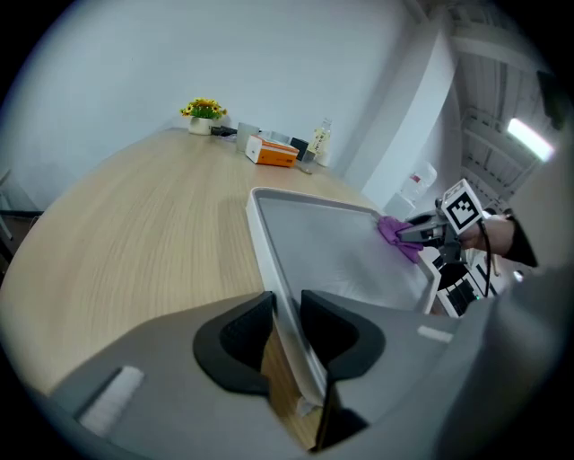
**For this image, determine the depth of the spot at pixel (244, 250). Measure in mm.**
145 millimeters

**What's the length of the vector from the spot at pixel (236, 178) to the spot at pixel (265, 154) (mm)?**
165 millimeters

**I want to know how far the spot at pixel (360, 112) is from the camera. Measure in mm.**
750 millimeters

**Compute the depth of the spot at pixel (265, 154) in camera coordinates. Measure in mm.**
377 millimeters

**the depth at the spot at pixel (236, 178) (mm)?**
270 millimeters

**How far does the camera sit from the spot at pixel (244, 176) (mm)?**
290 millimeters

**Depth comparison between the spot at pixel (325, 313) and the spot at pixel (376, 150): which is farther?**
the spot at pixel (376, 150)

